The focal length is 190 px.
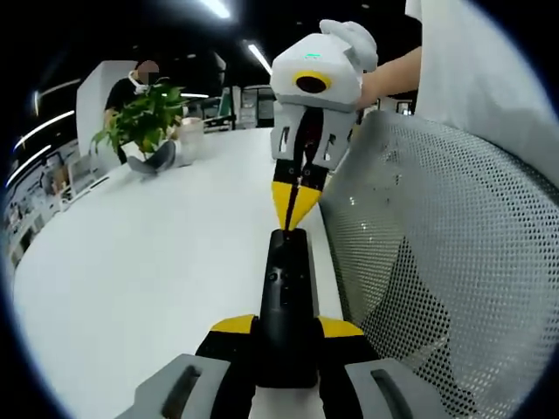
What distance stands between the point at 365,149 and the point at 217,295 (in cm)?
23.7

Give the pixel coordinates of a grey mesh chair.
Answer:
(437, 262)

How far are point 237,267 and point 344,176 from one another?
0.595ft

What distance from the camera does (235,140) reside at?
850 mm

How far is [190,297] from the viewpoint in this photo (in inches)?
5.48

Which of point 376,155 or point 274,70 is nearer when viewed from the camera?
point 274,70

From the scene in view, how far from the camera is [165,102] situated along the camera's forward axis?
0.385 meters

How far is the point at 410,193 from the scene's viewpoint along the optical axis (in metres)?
0.142

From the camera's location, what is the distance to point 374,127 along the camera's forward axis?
0.656 ft

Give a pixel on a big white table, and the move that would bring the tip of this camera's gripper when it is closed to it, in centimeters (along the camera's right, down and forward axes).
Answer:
(148, 262), offset (-16.2, -0.9, 4.3)

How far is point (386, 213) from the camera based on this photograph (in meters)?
0.166

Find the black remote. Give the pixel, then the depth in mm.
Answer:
(286, 297), 115 mm

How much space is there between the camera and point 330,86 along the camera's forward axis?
0.374 feet

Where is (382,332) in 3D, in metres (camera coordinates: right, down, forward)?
(0.078, 0.089, 0.122)

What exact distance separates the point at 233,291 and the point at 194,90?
6.312 m

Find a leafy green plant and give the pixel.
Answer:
(144, 113)

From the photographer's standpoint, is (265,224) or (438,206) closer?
(438,206)

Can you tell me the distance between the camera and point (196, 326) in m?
0.117

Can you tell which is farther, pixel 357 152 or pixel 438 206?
pixel 357 152

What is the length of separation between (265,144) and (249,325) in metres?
0.717

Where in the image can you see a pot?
(150, 161)

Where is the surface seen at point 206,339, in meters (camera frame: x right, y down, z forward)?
(-0.042, 0.057, 0.074)
